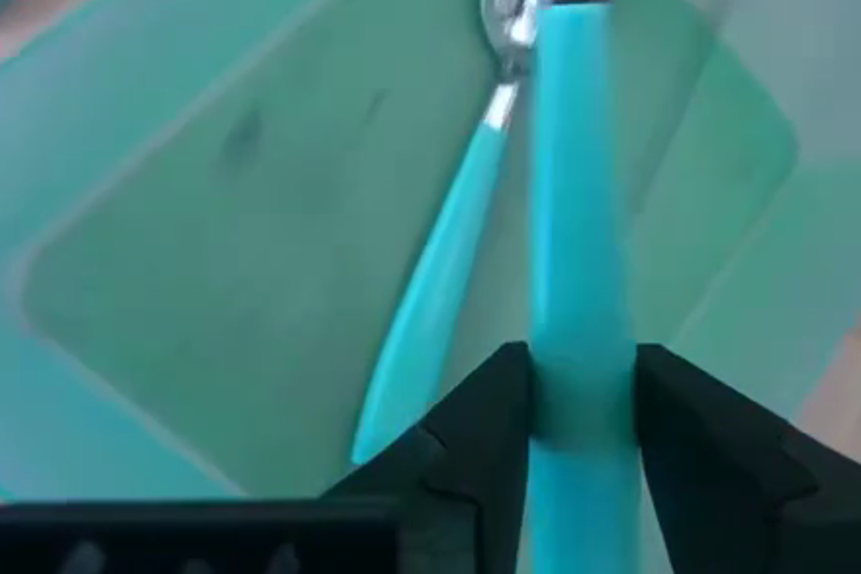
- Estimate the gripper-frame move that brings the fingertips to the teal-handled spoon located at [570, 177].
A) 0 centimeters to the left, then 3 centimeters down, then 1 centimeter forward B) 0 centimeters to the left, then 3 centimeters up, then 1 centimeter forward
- B
